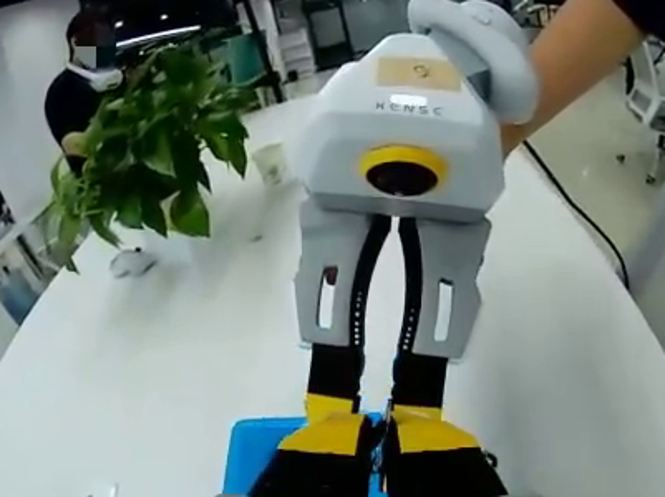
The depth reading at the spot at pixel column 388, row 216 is 16 centimetres.
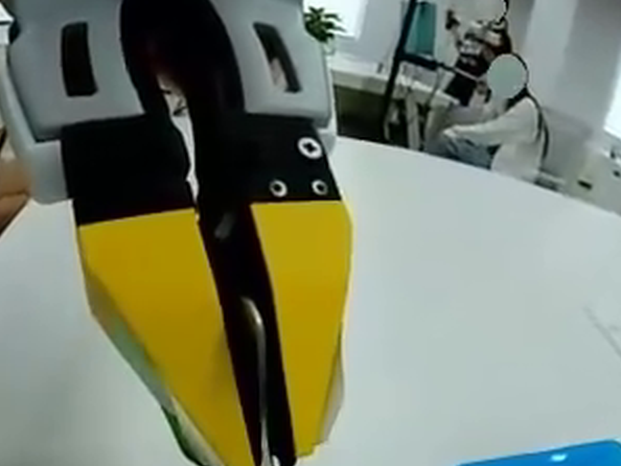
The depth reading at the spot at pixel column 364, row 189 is 55 centimetres.
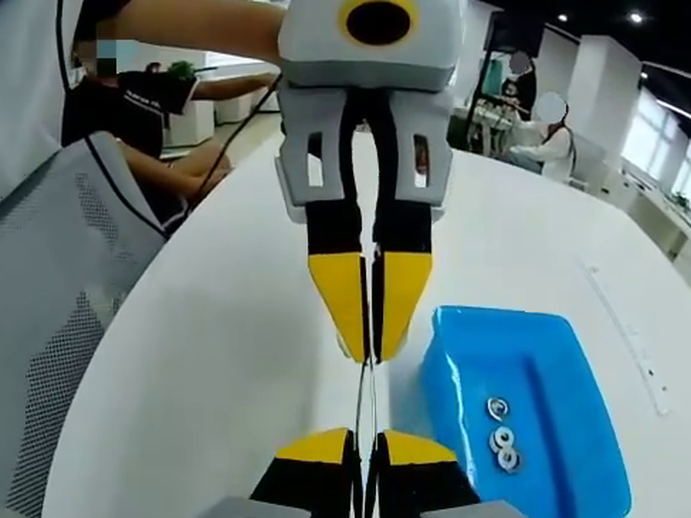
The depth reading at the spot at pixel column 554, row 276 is 33 centimetres.
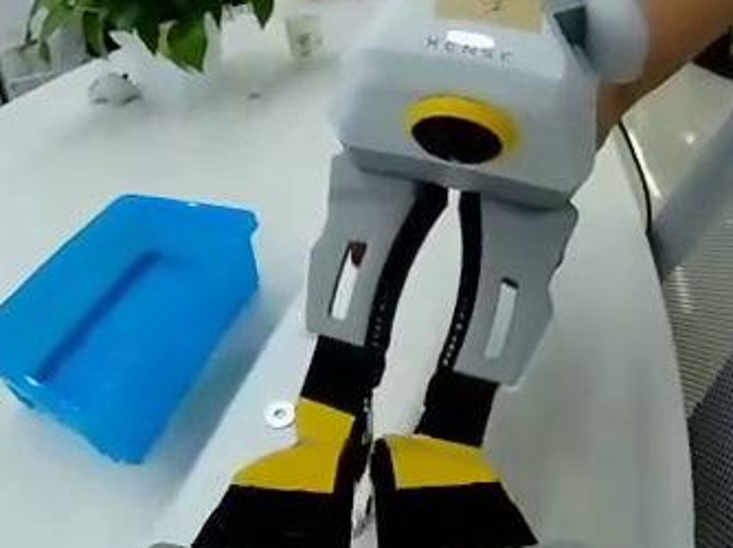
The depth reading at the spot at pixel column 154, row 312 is 28 centimetres.
